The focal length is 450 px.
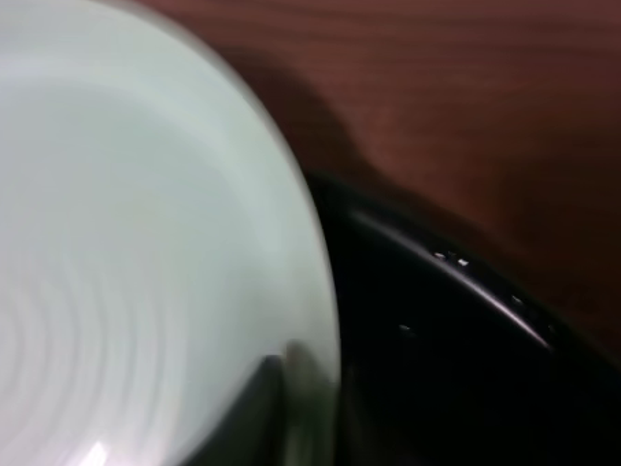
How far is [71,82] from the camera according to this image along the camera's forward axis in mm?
141

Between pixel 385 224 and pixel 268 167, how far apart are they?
38 millimetres

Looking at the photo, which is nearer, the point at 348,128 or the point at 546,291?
the point at 546,291

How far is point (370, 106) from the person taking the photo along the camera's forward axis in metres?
0.15

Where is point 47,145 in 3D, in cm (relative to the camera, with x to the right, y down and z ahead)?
(-8.5, -2.8, 14.2)

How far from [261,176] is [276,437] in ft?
0.24

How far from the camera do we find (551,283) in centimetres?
11.2

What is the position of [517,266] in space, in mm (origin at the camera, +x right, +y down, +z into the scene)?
(54, 9, 116)

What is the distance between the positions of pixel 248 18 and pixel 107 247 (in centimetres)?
10.9

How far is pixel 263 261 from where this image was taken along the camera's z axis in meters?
0.13

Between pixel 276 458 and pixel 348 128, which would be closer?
pixel 276 458

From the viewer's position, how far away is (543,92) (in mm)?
138

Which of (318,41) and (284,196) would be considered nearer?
(284,196)

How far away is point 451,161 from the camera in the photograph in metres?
0.13

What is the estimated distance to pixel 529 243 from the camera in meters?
0.12

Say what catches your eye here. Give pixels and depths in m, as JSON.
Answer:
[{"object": "plate", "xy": [76, 262], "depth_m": 0.137}]

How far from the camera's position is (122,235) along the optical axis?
13.6 centimetres

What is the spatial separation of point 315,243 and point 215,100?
53 mm
